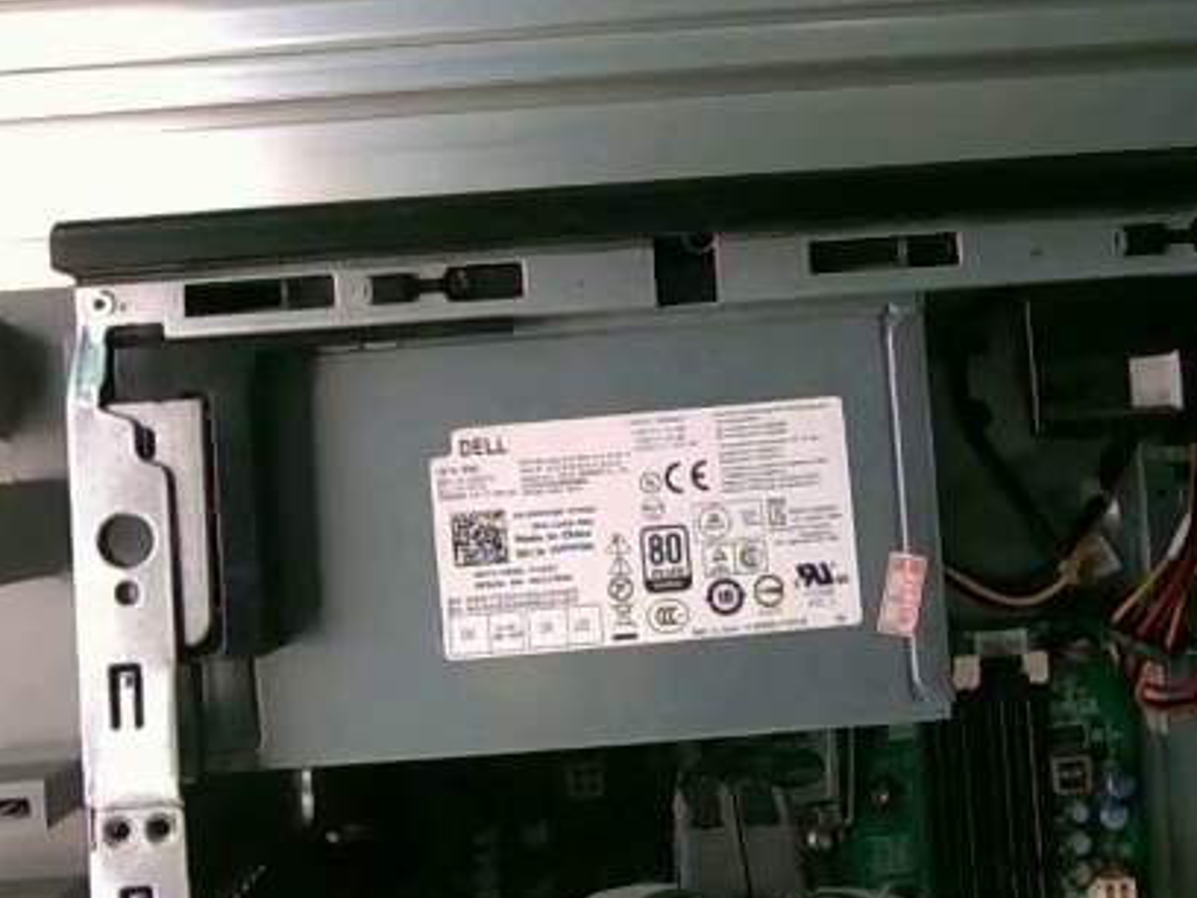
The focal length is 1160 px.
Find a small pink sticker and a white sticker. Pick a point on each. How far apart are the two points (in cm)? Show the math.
Small pink sticker: pixel (905, 579), depth ≈ 21.5 cm
White sticker: pixel (643, 526), depth ≈ 21.5 cm
Difference across the image ≈ 4.9 cm
Depth difference = 21.5 - 21.5 = 0.0 cm
Distance = √(difference across the image² + depth difference²) = √(4.9² + 0.0²) = 4.9 cm
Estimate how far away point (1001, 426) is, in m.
0.368
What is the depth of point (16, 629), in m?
0.363
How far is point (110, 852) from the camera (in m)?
0.196
